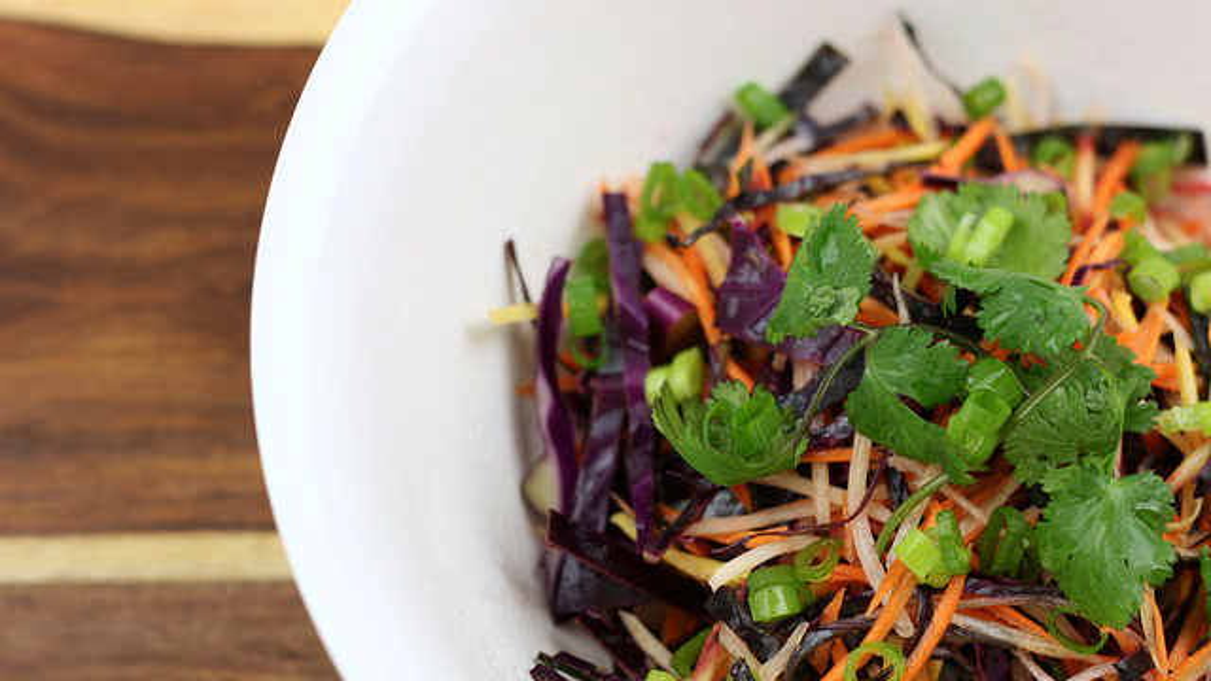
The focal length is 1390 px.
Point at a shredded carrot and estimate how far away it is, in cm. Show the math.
Position in the image: (691, 286)
Edges: (663, 243), (718, 341)
Span in pixels = sqrt((718 - 663)^2 + (341 - 243)^2) = 112 px
Real span ≈ 2.2 cm
Distance from the camera = focal length * real span / span in pixels = 1390 * 2.2 / 112 = 27.3 cm
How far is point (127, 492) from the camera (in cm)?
31.6
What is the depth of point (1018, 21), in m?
0.284
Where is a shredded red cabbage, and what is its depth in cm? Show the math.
Position in the image: (632, 356)
Edges: (617, 193), (648, 541)
Span in pixels = sqrt((648 - 617)^2 + (541 - 193)^2) = 349 px
Real span ≈ 6.7 cm
Distance from the camera = focal length * real span / span in pixels = 1390 * 6.7 / 349 = 26.7 cm
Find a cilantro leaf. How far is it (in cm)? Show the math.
Position in the image: (729, 432)
Edges: (651, 415), (805, 449)
Span in pixels = sqrt((805 - 651)^2 + (449 - 415)^2) = 158 px
Real span ≈ 2.7 cm
Distance from the camera = focal length * real span / span in pixels = 1390 * 2.7 / 158 = 23.8 cm
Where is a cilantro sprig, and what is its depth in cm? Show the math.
Position in the image: (933, 373)
Edges: (782, 301), (1210, 562)
Span in pixels = sqrt((1210 - 782)^2 + (562 - 301)^2) = 501 px
Real span ≈ 8.3 cm
Distance from the camera = focal length * real span / span in pixels = 1390 * 8.3 / 501 = 23.0 cm
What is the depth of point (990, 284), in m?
0.234
